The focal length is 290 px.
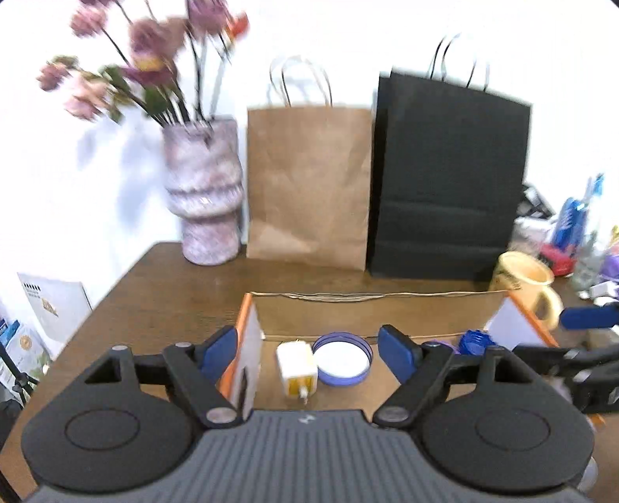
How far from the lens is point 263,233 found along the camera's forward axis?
511 mm

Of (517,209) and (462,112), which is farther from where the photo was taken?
(517,209)

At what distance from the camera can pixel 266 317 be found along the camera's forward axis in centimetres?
32.5

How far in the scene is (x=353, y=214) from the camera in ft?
1.536

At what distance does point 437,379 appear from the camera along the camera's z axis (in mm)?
74

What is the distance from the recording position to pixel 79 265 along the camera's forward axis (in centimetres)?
65.2

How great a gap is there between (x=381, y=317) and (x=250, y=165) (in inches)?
12.99

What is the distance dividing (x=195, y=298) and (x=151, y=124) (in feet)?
1.194

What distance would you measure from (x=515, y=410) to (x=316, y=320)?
0.285 metres

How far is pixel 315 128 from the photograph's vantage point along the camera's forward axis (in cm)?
43.4

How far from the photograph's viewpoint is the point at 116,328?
334mm

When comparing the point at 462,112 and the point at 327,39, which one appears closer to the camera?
the point at 462,112

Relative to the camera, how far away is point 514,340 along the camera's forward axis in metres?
0.288

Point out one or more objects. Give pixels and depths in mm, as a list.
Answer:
- black paper bag (448, 176): 402 mm
- open cardboard box (373, 310): 325 mm
- brown paper bag (308, 184): 464 mm
- dark blue cap (475, 341): 307 mm
- white charger plug (296, 369): 254 mm
- yellow mug (526, 282): 333 mm

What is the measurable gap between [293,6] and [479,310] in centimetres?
56.5

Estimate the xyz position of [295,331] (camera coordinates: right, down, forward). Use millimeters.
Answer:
(-16, 95, 336)

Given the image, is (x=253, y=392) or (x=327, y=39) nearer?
(x=253, y=392)

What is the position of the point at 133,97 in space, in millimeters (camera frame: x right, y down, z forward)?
(-267, -236, 341)
